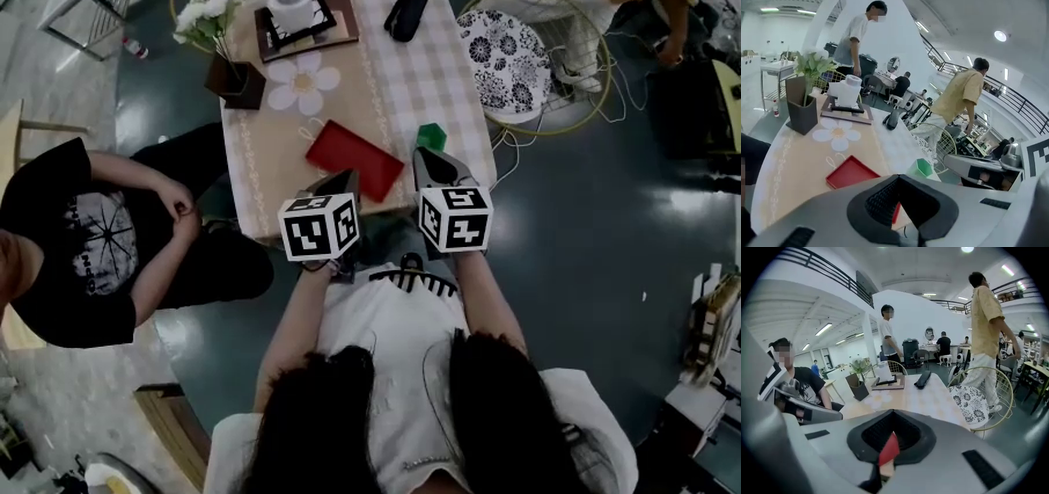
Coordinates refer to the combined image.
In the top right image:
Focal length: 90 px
Prompt: What depth would a depth sensor at the camera report for the spot at pixel <897, 55> (feet)? Roughly is fine.
Response: 9

Prompt: Taking depth into account, what's the distance between the tray located at <850, 173> and the spot at pixel <911, 55> (feet)? Roughly is fine.
Response: 13

Prompt: depth check: the tray located at <850, 173> vs the spot at pixel <911, 55>, which is farther
Response: spot at pixel <911, 55>

Prompt: Is the spot at pixel <862, 90> at a shallower depth than the spot at pixel <956, 104>? Reply YES or NO.
Response: NO

Prompt: Depth estimate for the spot at pixel <950, 64>, please. Give it in feet. Roughly is fine.
Response: 14

Prompt: Length of the straight line joining the spot at pixel <897, 55> and the spot at pixel <889, 142> (feet)? Roughly is fine.
Response: 11

Prompt: Which of these two is further from the camera: the spot at pixel <889, 142>, the spot at pixel <944, 192>?
Response: spot at pixel <889, 142>

Prompt: Taking depth into account, what's the distance between the spot at pixel <956, 104> and the spot at pixel <944, 192> (feet)? Roughly is fine.
Response: 3

